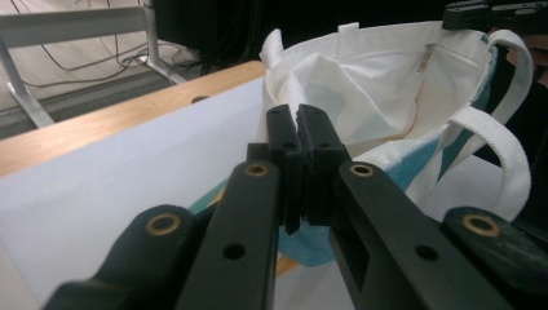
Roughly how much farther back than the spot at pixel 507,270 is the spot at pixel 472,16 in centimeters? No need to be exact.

24 centimeters.

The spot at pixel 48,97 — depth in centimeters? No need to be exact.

148 centimeters.

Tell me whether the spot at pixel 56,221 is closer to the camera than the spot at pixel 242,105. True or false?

True.

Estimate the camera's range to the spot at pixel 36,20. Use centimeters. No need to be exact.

132 centimeters.

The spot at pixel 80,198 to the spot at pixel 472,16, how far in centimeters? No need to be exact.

47 centimeters.

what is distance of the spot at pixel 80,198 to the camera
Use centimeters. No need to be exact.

31 centimeters.

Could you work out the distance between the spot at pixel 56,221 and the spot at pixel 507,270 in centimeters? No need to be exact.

36 centimeters.

